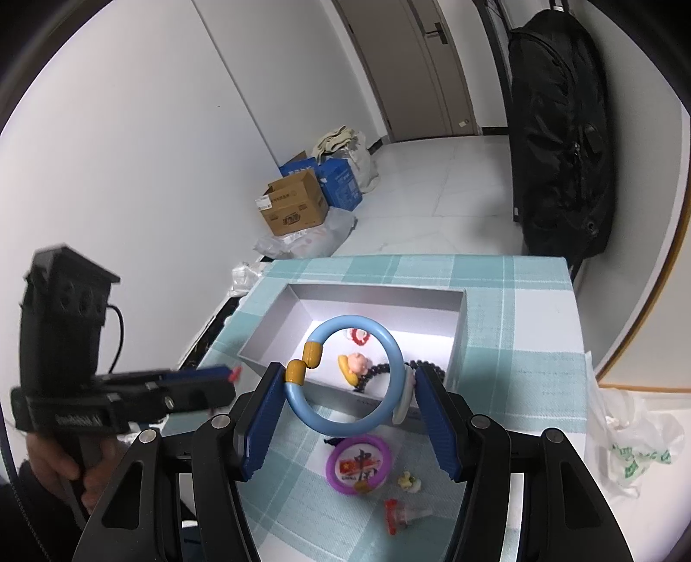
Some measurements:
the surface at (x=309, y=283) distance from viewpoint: 26 cm
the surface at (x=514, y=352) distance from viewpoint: 20 cm
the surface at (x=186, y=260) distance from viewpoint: 93 cm
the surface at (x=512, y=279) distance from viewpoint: 25 cm
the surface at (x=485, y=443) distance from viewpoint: 6 cm
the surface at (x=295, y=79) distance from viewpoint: 122 cm
